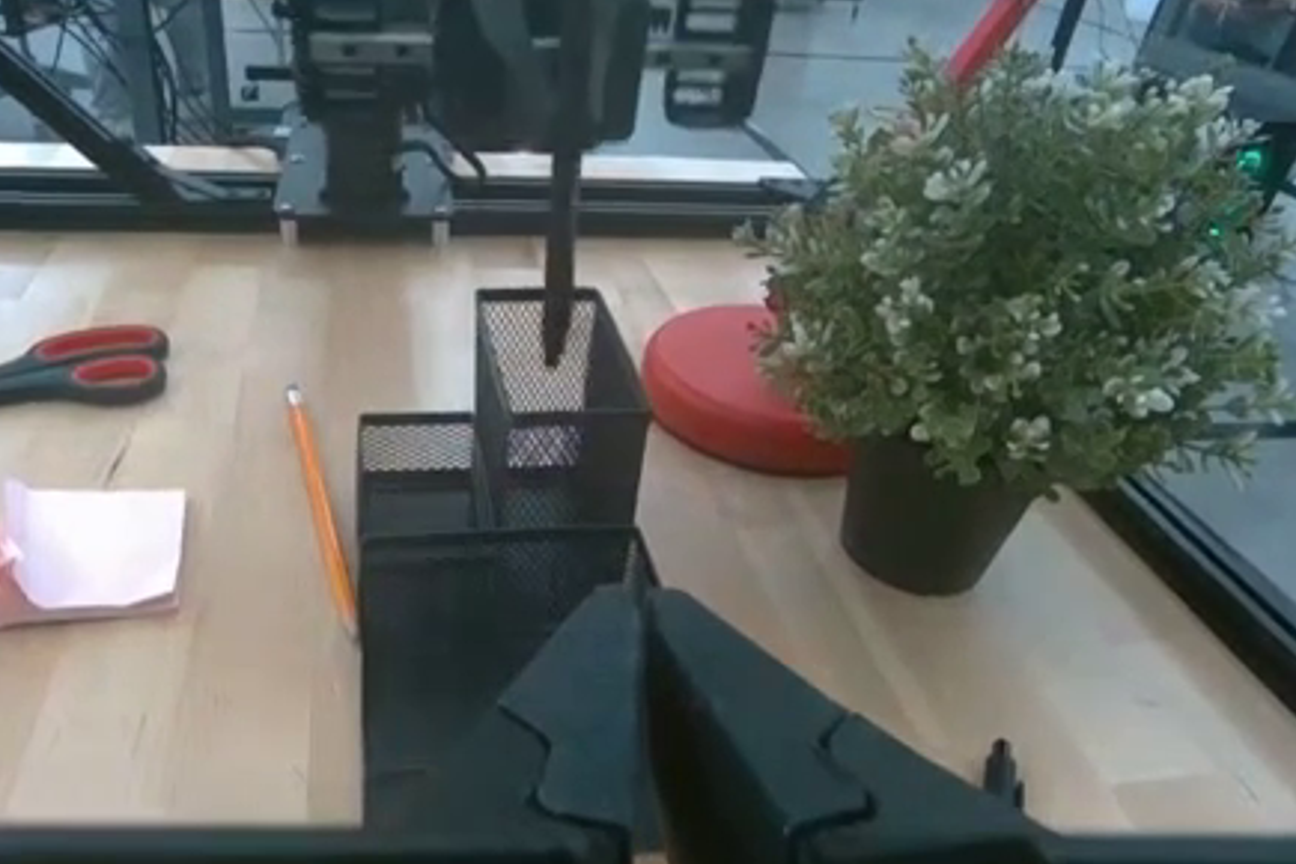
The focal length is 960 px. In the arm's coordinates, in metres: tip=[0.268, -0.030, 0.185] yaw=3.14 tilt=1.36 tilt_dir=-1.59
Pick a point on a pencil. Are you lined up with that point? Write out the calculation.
Pencil: pixel (296, 400)
Going straight down, the gripper lands: below the image
Gap right in the image: about -0.129 m
Gap up in the image: about 0.367 m
Image right, in the arm's axes = (cos(yaw), sin(yaw)) = (cos(3.14), sin(3.14)) = (-1.000, 0.002)
Image up, in the arm's axes = (-sin(yaw), cos(yaw)) = (-0.002, -1.000)
Move = gap right * image right + gap up * image up = -0.129 * (-1.000, 0.002) + 0.367 * (-0.002, -1.000) = (0.128, -0.367) m
New position = tip + move = (0.268, -0.030) + (0.128, -0.367) = (0.396, -0.397) m
Length of the move = sqrt(0.128^2 + (-0.367)^2) = 0.389 m
Lined up (within 0.02 m)? 0.389 >= 0.02, so no
